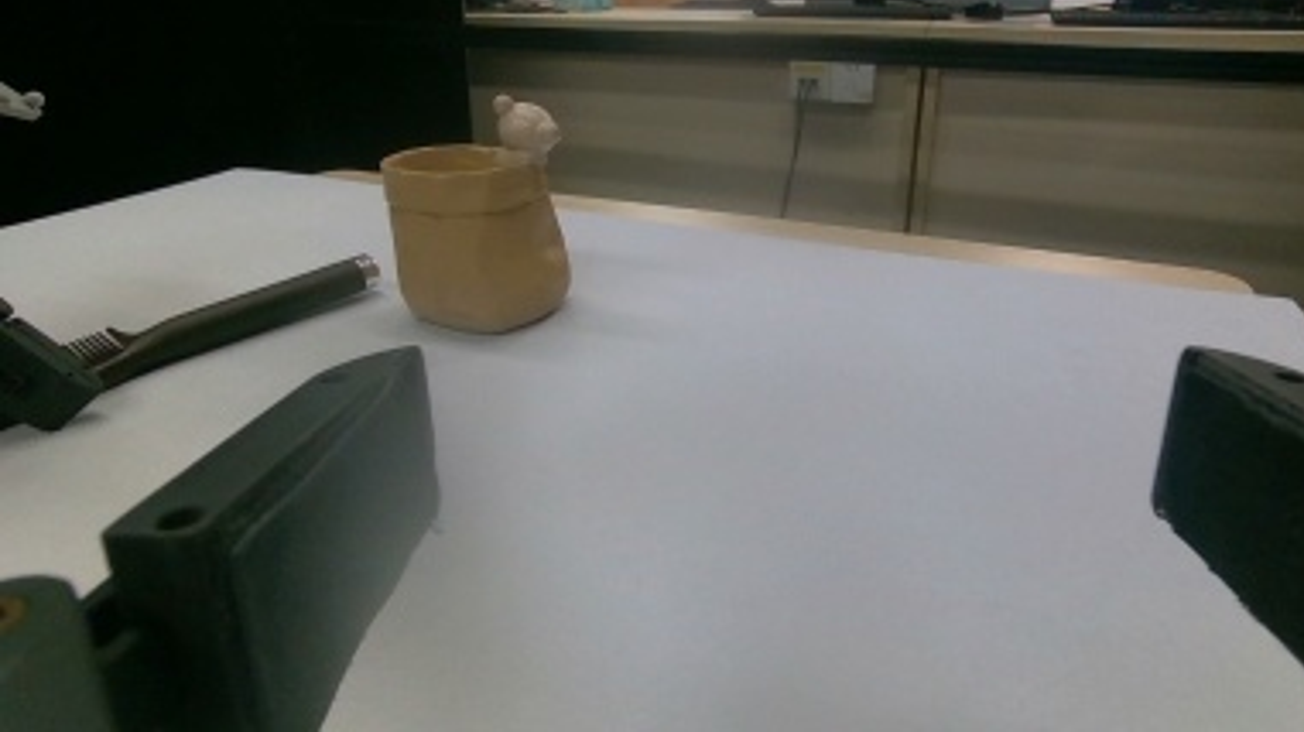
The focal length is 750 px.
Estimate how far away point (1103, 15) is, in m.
1.448
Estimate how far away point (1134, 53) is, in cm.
128.8
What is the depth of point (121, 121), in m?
0.996
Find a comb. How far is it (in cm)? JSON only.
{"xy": [241, 312], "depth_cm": 34.9}
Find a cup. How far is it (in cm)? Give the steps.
Location: (477, 234)
Edges: (392, 223), (553, 211)
Apparent span = √((553 - 392)² + (223 - 211)²) = 161 px
True span ≈ 7.4 cm
Depth = focal length · true span / apparent span = 750 · 7.4 / 161 = 34.5 cm
